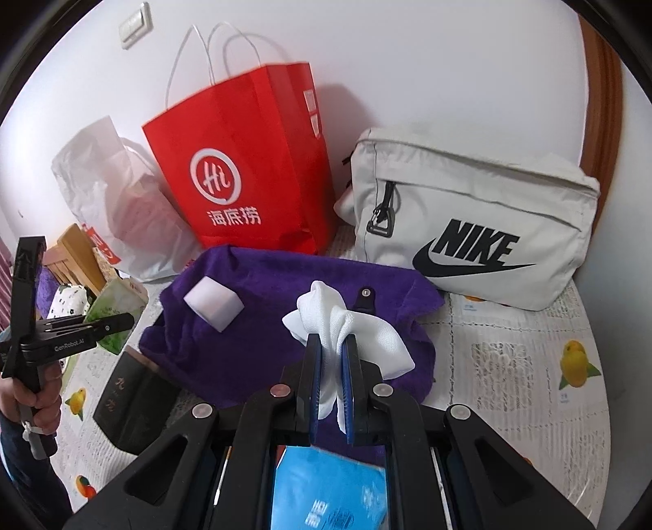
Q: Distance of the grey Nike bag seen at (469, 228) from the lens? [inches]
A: 9.1 in
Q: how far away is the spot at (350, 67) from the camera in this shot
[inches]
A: 10.3 in
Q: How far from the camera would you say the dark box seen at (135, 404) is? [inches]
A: 7.2 in
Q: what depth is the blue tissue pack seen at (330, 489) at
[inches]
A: 4.9 in
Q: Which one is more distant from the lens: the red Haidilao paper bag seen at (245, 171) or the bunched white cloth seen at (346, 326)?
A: the red Haidilao paper bag
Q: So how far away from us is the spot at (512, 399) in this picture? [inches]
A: 7.3 in
